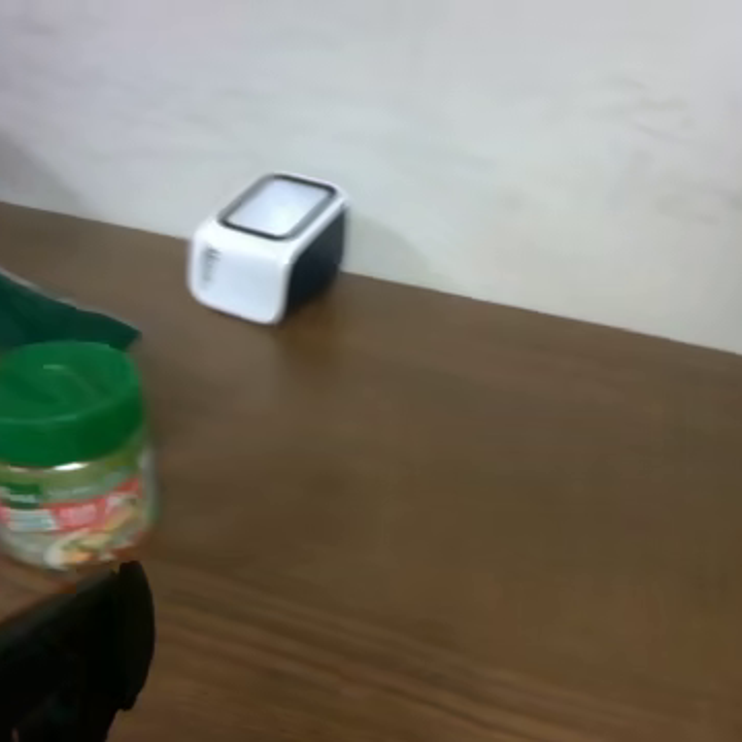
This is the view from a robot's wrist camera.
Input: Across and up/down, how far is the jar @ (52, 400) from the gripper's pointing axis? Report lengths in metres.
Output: left 0.172 m, then down 0.055 m
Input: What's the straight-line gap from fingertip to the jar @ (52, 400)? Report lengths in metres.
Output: 0.248 m
